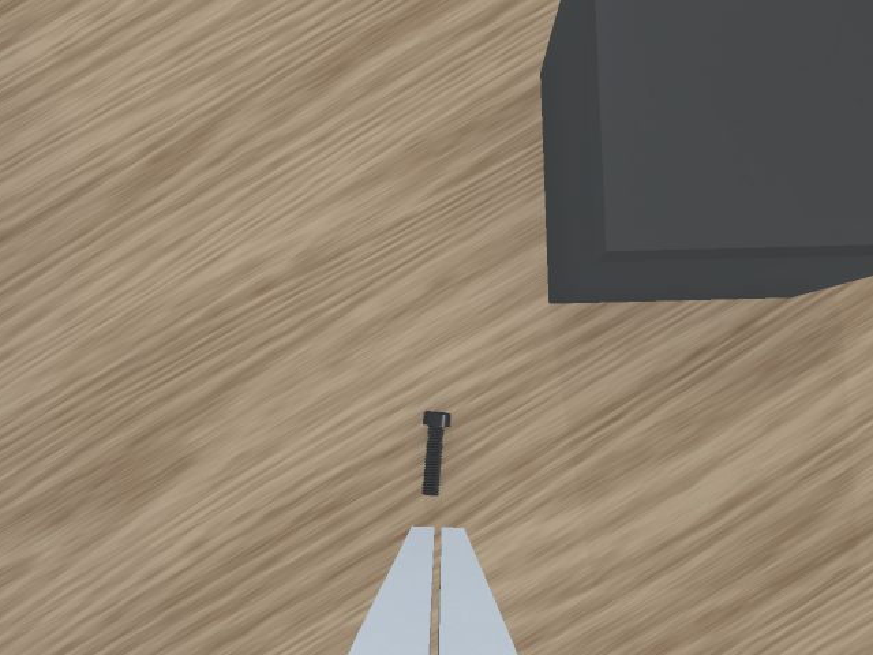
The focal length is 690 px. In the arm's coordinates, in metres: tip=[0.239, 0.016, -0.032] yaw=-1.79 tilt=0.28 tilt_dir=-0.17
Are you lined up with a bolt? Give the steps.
Bolt: pixel (434, 449)
Where the gripper would land: (442, 510)
Offset right in the image ≈ -0.002 m
Offset up in the image ≈ 0.014 m
Image right, in the arm's axes = (cos(yaw), sin(yaw)) = (cos(-1.79), sin(-1.79)) = (-0.217, -0.976)
Image up, in the arm's axes = (-sin(yaw), cos(yaw)) = (0.976, -0.217)
Move = offset right × image right + offset up × image up = -0.002 × (-0.217, -0.976) + 0.014 × (0.976, -0.217) = (0.014, -0.001) m
Target = tip + move = (0.239, 0.016) + (0.014, -0.001) = (0.253, 0.015) m
Distance to move = √(0.014² + (-0.001)²) = 0.014 m
Lined up (within 0.02 m)? 0.014 < 0.02, so yes
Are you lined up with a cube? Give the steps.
Cube: pixel (741, 146)
Where the gripper would land: (442, 510)
Offset right in the image ≈ 0.045 m
Offset up in the image ≈ 0.065 m
Image right, in the arm's axes = (cos(yaw), sin(yaw)) = (cos(-1.79), sin(-1.79)) = (-0.217, -0.976)
Image up, in the arm's axes = (-sin(yaw), cos(yaw)) = (0.976, -0.217)
Move = offset right × image right + offset up × image up = 0.045 × (-0.217, -0.976) + 0.065 × (0.976, -0.217) = (0.054, -0.058) m
Target = tip + move = (0.239, 0.016) + (0.054, -0.058) = (0.293, -0.042) m
Distance to move = √(0.054² + (-0.058)²) = 0.079 m
Lined up (within 0.02 m)? 0.079 ≥ 0.02, so no
